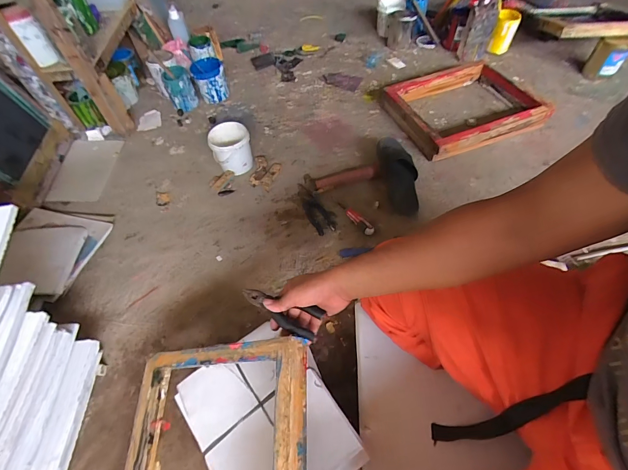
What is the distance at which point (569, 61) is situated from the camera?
46.12 inches

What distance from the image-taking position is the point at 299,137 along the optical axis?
1122 millimetres

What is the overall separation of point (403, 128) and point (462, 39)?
467 mm

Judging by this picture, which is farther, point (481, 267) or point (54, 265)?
point (54, 265)

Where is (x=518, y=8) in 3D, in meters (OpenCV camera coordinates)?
(0.762, -0.846, 1.227)

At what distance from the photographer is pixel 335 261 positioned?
85.5cm

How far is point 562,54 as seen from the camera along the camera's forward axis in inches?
47.46

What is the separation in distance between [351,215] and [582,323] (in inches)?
21.99

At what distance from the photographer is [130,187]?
1016 mm

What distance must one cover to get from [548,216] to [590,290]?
6.48 inches

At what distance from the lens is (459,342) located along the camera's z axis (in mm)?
513

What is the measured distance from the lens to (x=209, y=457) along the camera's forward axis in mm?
524

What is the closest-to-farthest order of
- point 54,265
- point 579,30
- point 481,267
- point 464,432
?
point 481,267 → point 464,432 → point 54,265 → point 579,30

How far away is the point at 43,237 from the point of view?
861 millimetres

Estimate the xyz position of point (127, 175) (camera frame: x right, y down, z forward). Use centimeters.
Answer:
(-59.0, -18.7, 104.1)

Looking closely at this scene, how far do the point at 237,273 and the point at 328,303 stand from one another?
41.4 cm

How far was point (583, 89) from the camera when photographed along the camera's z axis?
3.667 feet

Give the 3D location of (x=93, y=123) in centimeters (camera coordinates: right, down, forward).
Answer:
(-74.8, -37.7, 111.3)

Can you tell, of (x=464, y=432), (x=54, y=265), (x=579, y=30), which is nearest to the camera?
(x=464, y=432)

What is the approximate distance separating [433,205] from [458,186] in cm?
9.9

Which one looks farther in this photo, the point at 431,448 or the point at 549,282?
the point at 431,448

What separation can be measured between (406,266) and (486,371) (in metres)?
0.209

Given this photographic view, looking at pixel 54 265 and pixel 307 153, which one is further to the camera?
pixel 307 153
